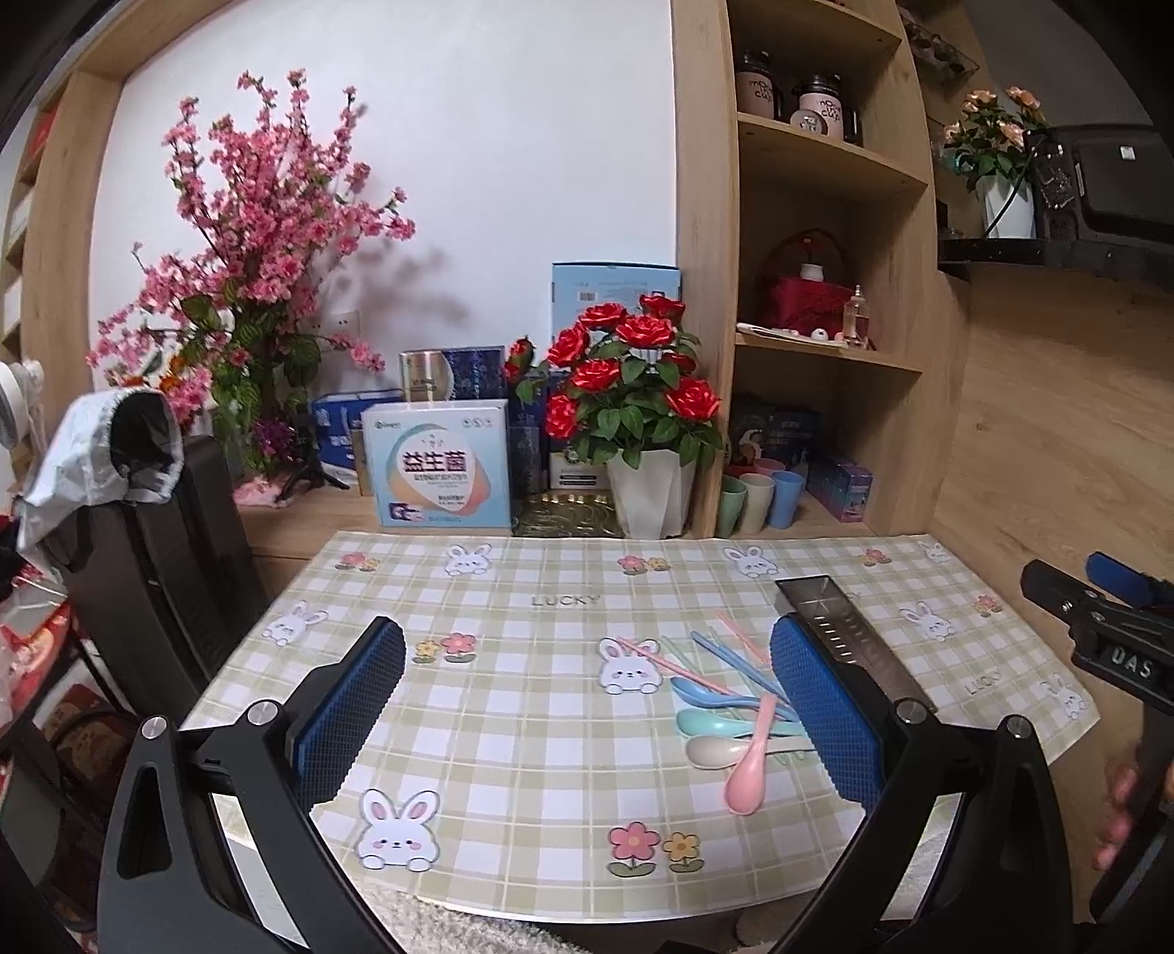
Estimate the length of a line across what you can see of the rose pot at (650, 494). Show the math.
Physical size ≈ 13.7 cm
Edge pixels: (613, 499), (690, 490)
Size in the image = sqrt((690 - 613)^2 + (499 - 490)^2) = 78 px
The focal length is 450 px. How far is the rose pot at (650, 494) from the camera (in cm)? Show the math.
Depth = focal length * physical size / size in the image = 450 * 13.7 / 78 = 79.0 cm
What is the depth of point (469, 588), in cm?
62.7
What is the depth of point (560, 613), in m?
0.585
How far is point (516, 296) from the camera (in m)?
0.958
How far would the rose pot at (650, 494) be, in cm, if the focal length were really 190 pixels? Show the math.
Depth = focal length * physical size / size in the image = 190 * 13.7 / 78 = 33.4 cm
